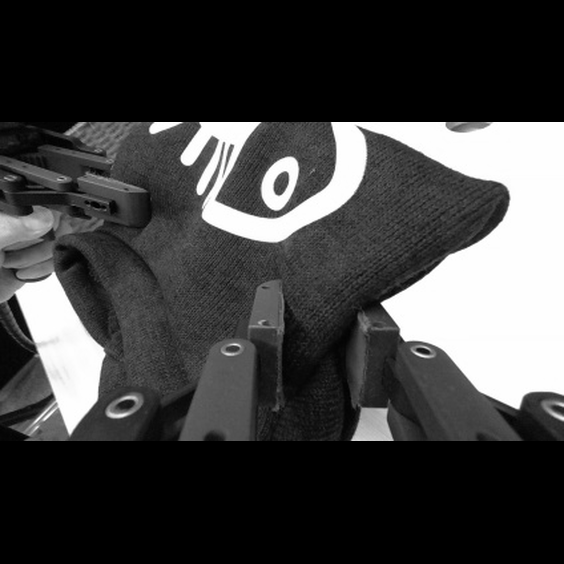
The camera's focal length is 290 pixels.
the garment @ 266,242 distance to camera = 4.0 inches.
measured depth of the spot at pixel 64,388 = 12.6 inches.
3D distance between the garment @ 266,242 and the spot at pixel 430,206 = 2.1 inches.
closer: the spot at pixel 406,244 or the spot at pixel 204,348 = The spot at pixel 406,244.
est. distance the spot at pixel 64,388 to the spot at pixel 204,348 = 12.1 inches.
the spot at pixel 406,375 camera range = 2.4 inches.
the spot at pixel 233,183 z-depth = 5.0 inches.
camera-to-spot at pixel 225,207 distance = 5.1 inches.
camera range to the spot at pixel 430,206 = 2.6 inches.
